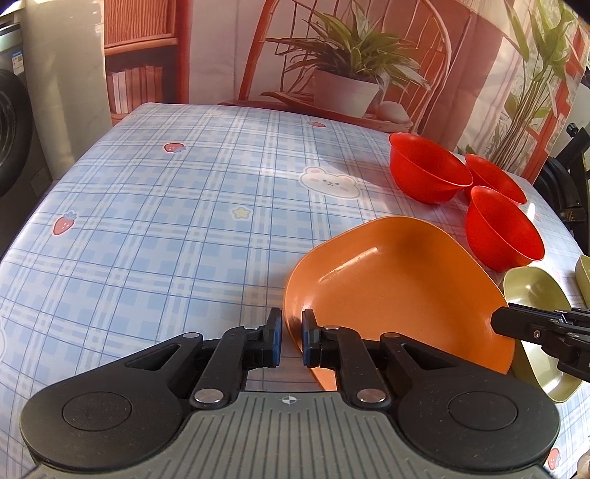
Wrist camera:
### Determine the distance from the surface at (521, 173) to the surface at (314, 300). (Unit: millimetres) A rough figure will do.
861

### Which one's further back, the surface at (521, 173) or the surface at (314, 300)?
surface at (521, 173)

### quick check: the surface at (351, 265) or the surface at (496, 97) closer to cam?
surface at (351, 265)

### What's the distance to the surface at (118, 198) from the camera position, in millimetres? A rough figure will do.
230

### Along the viewing direction, how far away is the surface at (87, 134), in millimetres? A rough figure will do.
834

### What's the depth to the surface at (59, 250), in millimetres? A rough figure will do.
177

